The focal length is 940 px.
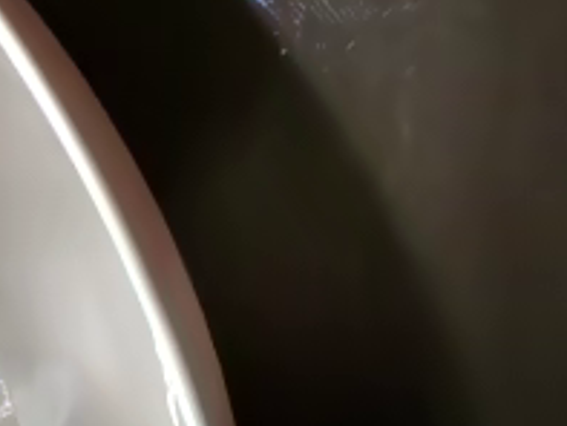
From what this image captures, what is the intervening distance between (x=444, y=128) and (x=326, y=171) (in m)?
0.012

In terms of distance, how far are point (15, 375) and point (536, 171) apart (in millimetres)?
60

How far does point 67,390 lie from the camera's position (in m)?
0.100

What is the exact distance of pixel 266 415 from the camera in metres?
0.096

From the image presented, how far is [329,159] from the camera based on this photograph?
0.289 ft

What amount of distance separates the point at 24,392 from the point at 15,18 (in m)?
0.041

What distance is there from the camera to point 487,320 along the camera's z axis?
8.6 cm

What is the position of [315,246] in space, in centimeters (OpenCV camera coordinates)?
(0.3, 0.3, 9.0)

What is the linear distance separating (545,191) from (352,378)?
1.03 inches

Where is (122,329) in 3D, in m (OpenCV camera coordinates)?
(-0.016, 0.012, 0.095)

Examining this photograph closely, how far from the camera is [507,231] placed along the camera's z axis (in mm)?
83

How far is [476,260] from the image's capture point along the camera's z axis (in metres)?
0.085

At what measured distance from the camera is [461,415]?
0.089m

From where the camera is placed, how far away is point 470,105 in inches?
3.22

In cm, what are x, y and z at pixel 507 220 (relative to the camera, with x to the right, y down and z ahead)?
(2.0, 0.1, 8.3)

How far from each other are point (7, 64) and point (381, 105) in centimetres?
3.8

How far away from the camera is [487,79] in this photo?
8.1 centimetres
